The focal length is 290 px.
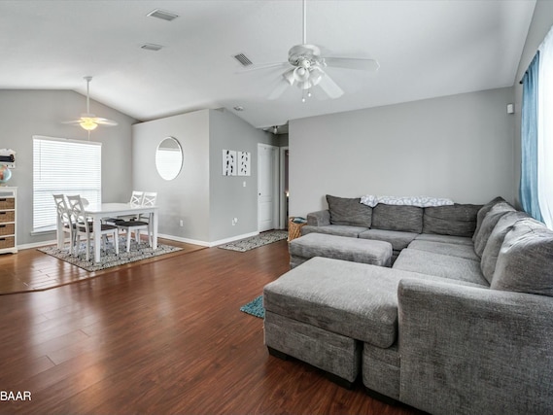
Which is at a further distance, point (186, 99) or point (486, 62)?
point (186, 99)

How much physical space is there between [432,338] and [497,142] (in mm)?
3713

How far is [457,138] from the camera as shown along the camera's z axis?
423cm

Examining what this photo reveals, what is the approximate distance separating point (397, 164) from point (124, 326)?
4.28 meters

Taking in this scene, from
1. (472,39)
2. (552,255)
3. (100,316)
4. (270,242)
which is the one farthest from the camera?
(270,242)

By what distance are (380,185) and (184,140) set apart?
372 cm

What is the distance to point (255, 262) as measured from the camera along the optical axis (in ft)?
13.6

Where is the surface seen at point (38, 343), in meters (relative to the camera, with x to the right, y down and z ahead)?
(-1.71, 0.98, 1.98)

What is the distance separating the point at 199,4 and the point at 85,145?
169 inches

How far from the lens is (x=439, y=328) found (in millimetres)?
1366

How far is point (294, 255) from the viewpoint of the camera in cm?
341

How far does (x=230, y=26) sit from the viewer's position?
10.1ft

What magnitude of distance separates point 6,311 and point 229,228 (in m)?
3.60

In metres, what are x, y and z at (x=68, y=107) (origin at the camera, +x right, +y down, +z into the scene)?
(-3.93, -1.89, 5.22)

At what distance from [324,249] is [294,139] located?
9.97 ft

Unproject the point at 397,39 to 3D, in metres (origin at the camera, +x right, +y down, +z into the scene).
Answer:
(1.28, -1.80, 3.12)

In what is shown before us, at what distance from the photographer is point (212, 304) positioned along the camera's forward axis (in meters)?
2.69

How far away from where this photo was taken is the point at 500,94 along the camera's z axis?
3.92 meters

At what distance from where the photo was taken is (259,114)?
558 cm

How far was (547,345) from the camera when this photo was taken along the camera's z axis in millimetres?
1209

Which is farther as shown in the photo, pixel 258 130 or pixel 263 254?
pixel 258 130

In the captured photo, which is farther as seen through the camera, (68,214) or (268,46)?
(68,214)

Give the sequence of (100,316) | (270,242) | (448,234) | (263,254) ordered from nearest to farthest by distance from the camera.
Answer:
(100,316) → (448,234) → (263,254) → (270,242)
